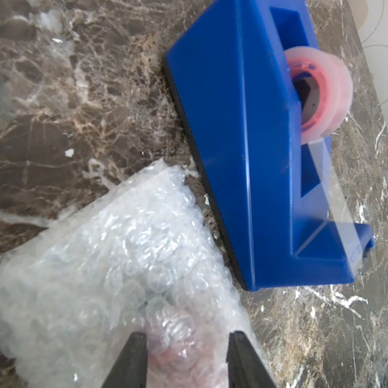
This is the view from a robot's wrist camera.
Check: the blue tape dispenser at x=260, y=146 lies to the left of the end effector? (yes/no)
No
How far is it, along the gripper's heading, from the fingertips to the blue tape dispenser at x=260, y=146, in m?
0.069 m
